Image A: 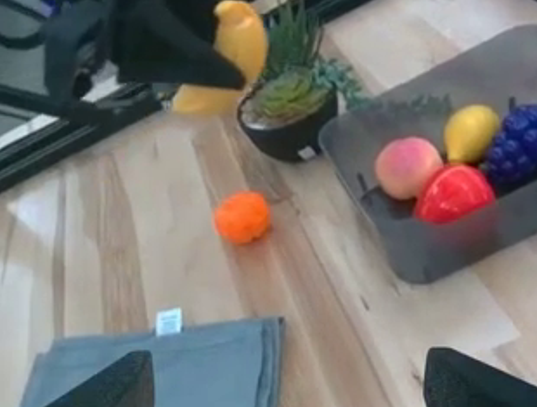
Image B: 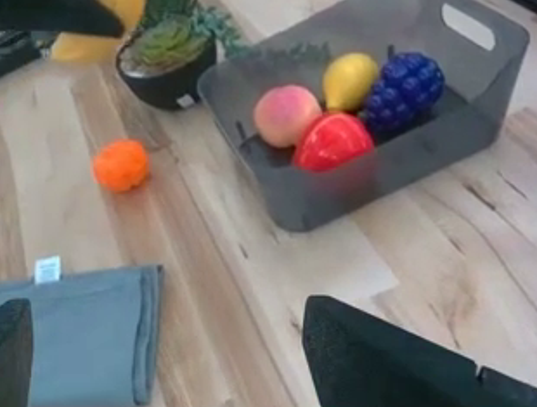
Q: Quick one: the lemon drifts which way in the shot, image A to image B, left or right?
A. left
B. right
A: A
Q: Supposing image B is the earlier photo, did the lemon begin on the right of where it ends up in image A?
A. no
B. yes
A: A
